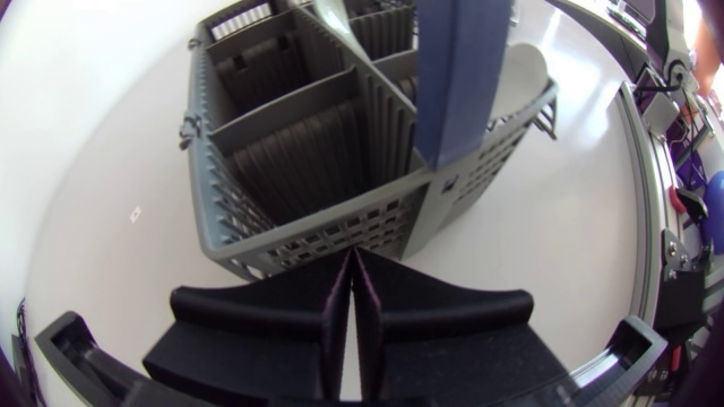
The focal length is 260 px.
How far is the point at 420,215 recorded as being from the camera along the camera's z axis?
10.2cm

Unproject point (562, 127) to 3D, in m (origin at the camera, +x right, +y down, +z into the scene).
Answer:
(0.237, -0.064, 0.210)

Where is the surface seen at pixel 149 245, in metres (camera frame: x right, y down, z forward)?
(-0.201, 0.061, 0.193)

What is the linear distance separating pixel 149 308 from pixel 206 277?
79mm

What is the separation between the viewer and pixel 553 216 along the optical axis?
0.166 m

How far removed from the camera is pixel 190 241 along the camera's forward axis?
0.192 m

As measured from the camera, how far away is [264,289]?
0.051 m

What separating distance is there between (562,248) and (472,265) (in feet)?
0.289

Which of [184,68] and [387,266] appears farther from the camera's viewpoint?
[184,68]

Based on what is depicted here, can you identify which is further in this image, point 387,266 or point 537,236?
point 537,236

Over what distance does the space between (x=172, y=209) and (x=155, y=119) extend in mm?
194

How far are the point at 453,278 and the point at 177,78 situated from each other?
1.632ft

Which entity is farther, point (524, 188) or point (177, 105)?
point (177, 105)

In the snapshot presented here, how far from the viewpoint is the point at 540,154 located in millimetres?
197

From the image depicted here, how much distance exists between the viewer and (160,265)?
7.17 inches

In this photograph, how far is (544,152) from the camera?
0.648ft

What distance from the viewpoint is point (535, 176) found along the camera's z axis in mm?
186
